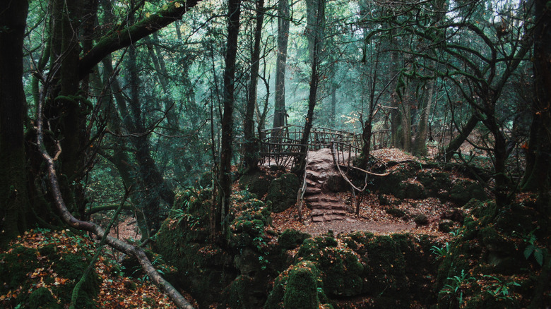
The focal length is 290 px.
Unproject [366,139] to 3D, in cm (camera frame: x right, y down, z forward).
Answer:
(314, -52, 1002)

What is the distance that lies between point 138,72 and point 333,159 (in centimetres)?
789

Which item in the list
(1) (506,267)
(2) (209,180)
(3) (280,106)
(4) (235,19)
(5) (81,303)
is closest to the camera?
(5) (81,303)

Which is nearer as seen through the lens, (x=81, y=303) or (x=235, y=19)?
(x=81, y=303)

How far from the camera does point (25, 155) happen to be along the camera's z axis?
3885 millimetres

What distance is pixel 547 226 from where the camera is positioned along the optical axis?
3928 mm

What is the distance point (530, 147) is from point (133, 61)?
1122 centimetres

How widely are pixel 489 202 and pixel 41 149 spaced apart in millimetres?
6980

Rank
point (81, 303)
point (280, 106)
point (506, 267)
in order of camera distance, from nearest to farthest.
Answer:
point (81, 303), point (506, 267), point (280, 106)

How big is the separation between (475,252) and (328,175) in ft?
18.9

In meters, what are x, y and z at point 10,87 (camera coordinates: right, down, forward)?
(-3.24, -0.82, 3.54)

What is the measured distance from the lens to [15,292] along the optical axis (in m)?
3.08

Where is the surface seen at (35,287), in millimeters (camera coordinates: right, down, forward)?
(-2575, 1430, 3115)

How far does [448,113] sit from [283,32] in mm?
9110

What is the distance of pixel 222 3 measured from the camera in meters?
6.98

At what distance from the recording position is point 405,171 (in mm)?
10070

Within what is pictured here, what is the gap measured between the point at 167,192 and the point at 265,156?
12.8ft

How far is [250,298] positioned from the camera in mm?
6109

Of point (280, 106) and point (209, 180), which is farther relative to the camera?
point (280, 106)

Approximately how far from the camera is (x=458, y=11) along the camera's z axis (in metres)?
9.54

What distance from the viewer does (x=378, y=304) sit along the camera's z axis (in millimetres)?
6047

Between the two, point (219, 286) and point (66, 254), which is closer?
point (66, 254)

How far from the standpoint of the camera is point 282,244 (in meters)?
6.51
